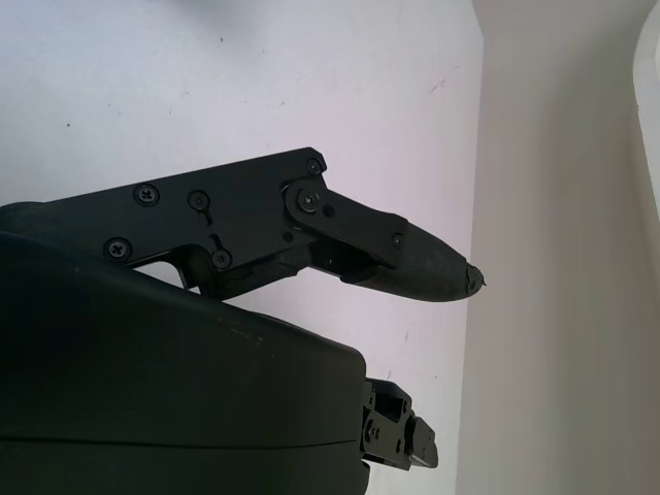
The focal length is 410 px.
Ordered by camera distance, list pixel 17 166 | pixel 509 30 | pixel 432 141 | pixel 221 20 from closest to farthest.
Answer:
pixel 17 166 < pixel 221 20 < pixel 432 141 < pixel 509 30

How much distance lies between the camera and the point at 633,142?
1.813 ft

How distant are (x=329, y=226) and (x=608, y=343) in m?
0.515

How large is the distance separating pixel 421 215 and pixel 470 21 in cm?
47.1

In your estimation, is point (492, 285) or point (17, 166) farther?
point (492, 285)

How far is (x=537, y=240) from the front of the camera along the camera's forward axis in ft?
1.855

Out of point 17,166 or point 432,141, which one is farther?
point 432,141

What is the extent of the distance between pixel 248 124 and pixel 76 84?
0.312ft

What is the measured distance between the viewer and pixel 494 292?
564 mm

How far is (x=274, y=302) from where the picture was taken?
0.251 m

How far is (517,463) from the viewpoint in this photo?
0.473 metres

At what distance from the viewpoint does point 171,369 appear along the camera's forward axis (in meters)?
0.060

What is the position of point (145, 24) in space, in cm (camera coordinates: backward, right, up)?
(-18.9, -9.1, 10.6)

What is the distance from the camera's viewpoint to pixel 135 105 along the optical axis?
18.1 cm

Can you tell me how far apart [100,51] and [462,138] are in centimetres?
52.2

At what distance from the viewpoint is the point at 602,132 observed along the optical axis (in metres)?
0.582

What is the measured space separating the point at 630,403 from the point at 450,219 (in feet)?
0.938

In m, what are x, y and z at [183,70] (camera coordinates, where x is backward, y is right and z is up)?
(-0.205, -0.079, 0.090)

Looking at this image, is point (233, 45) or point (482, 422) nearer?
point (233, 45)

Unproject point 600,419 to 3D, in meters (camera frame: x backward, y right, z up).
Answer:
(-0.450, 0.294, -0.191)

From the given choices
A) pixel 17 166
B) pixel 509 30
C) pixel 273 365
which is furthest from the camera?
pixel 509 30

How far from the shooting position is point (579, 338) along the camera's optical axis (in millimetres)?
491

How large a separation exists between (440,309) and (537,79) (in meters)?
0.459
